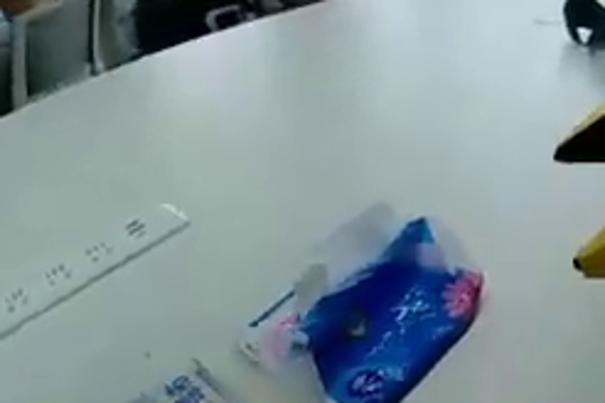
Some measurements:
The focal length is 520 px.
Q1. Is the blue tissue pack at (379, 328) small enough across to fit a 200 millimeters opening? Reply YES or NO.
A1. YES.

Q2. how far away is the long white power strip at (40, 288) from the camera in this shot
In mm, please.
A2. About 398 millimeters.

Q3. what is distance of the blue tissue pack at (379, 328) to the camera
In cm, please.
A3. About 30.0 centimeters.

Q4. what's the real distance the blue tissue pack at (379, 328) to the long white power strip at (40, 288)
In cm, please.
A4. About 27.3 centimeters.

